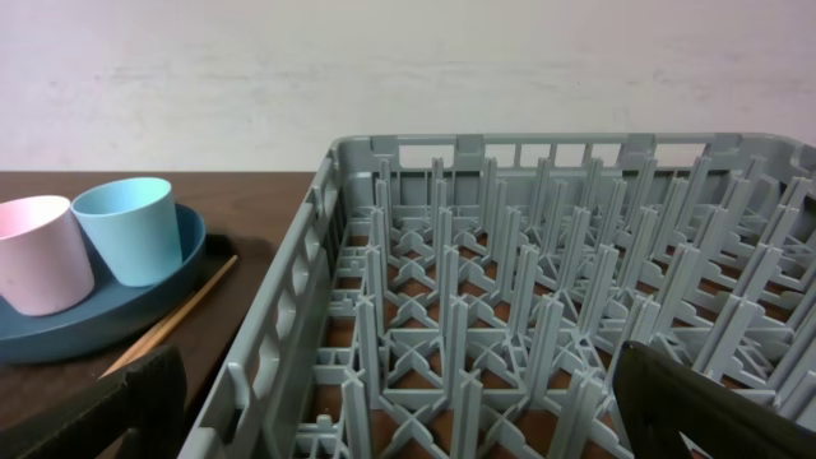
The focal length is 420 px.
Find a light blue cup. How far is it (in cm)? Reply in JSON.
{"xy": [140, 233], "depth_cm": 34.2}
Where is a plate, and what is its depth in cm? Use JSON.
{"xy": [117, 311], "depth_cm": 29.0}
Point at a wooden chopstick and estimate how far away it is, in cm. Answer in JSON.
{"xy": [166, 325], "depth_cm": 33.1}
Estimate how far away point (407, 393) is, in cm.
26.9
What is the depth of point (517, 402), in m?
0.267
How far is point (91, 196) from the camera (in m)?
0.354
